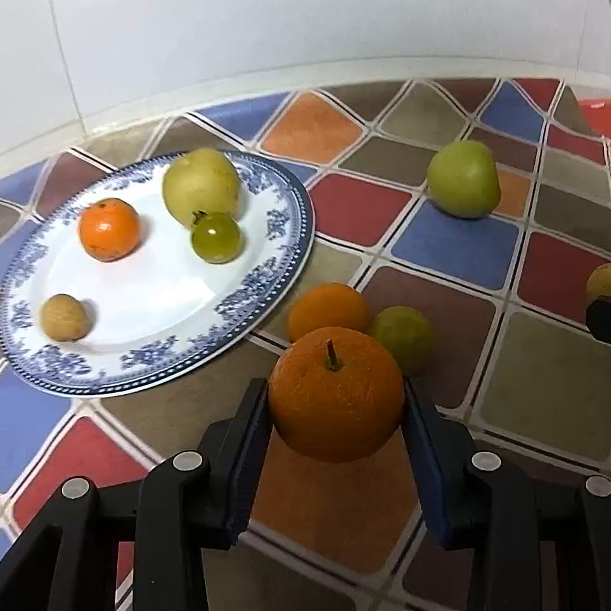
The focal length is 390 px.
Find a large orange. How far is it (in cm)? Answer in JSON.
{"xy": [334, 386], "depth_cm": 9.7}
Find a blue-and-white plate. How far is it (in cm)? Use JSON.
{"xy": [166, 312], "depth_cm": 18.9}
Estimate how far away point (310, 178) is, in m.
0.278
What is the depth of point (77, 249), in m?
0.225
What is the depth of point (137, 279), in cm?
20.7
